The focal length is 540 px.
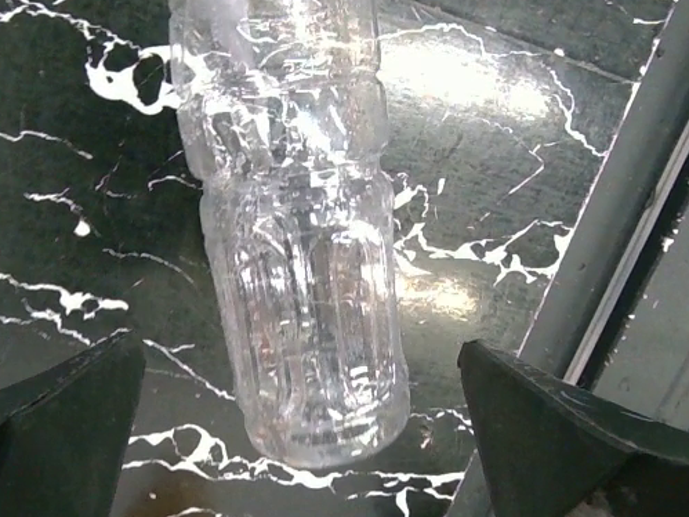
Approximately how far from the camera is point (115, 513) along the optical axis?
245mm

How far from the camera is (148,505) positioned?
246 mm

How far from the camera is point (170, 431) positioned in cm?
23.6

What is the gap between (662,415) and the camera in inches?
10.71

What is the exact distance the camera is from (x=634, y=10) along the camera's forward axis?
0.211 m

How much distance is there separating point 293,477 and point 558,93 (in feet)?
0.671

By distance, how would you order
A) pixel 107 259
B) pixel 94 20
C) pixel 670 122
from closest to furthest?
1. pixel 94 20
2. pixel 107 259
3. pixel 670 122

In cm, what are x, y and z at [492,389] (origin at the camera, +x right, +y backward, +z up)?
(3.5, -12.9, -3.1)

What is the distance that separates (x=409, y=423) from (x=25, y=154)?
198 millimetres

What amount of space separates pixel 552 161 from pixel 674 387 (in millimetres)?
135

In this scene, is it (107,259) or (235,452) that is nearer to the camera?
(107,259)

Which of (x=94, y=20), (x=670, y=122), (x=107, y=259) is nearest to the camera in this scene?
(x=94, y=20)

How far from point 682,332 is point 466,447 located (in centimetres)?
11.5

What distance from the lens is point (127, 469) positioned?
23.9cm

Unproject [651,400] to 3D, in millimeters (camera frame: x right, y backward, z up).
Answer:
(150, -268, -70)

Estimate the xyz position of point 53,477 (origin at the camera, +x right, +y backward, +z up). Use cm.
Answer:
(-5.3, -9.3, -4.0)

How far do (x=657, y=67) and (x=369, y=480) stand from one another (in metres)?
0.220

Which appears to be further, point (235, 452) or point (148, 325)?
point (235, 452)

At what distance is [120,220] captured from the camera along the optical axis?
204mm

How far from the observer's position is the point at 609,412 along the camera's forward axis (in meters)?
0.095

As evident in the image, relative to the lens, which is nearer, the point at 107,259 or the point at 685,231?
the point at 107,259

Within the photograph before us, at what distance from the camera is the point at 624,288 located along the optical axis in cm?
25.2

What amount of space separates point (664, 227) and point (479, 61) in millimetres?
114
